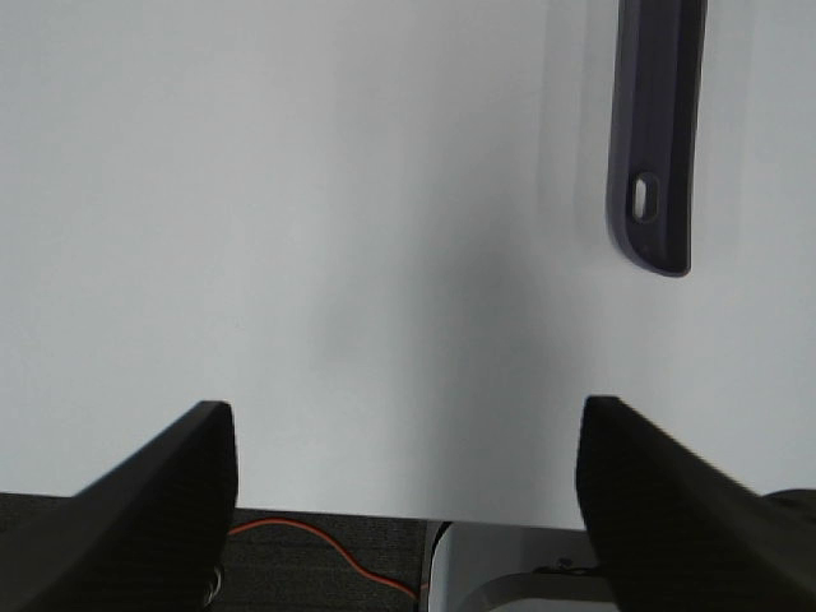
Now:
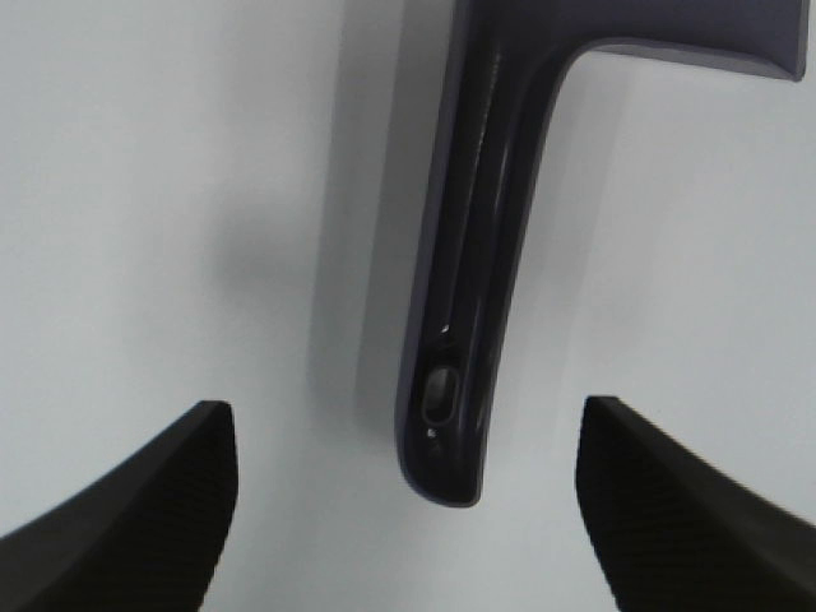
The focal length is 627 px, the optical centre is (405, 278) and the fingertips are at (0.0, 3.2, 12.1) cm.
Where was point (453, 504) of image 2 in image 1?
[667, 273]
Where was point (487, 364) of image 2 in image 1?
[683, 176]
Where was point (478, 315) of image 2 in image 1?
[670, 141]
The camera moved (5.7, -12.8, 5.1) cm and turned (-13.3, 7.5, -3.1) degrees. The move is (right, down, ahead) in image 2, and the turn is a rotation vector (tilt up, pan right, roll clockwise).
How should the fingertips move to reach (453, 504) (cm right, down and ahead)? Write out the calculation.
In image 1: (667, 273)
Lens distortion: small
With the camera's turn undone = (667, 273) rotated by (13.3, -7.5, 3.1) degrees = (584, 140)
Parallax in y = 140 - 504 = -364 px
Pixels from centre = 140 - 278 = -138 px
Depth = (focal length * move down - pixels from centre * move ahead) / parallax = (627 * (-12.8) - (-138) * 5.1) / (-364) = (-8025.6 - (-703.8)) / (-364) = -7321.8 / (-364) = 20.1 cm
Right of the camera = (x - centre x) * depth / focal length = (453 - 405) * 20.1 / 627 = 1.5 cm
Down from the camera = (y - centre y) * depth / focal length = (504 - 278) * 20.1 / 627 = 7.2 cm
From the fingertips = (right, down, depth) - fingertips = (1.5, 7.2, 20.1) - (0.0, 3.2, 12.1) = (1.5, 4.0, 8.0) cm
Between the fingers? no
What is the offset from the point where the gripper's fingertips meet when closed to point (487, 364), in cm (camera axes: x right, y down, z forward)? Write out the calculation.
In image 1: (683, 176)
Lens distortion: small
With the camera's turn undone = (683, 176) rotated by (13.3, -7.5, 3.1) degrees = (613, 41)
Parallax in y = 41 - 364 = -323 px
Pixels from centre = 41 - 278 = -237 px
Depth = (focal length * move down - pixels from centre * move ahead) / parallax = (627 * (-12.8) - (-237) * 5.1) / (-323) = (-8025.6 - (-1208.7)) / (-323) = -6816.9 / (-323) = 21.1 cm
Right of the camera = (x - centre x) * depth / focal length = (487 - 405) * 21.1 / 627 = 2.8 cm
Down from the camera = (y - centre y) * depth / focal length = (364 - 278) * 21.1 / 627 = 2.9 cm
From the fingertips = (right, down, depth) - fingertips = (2.8, 2.9, 21.1) - (0.0, 3.2, 12.1) = (2.8, -0.3, 9.0) cm
Between the fingers? no
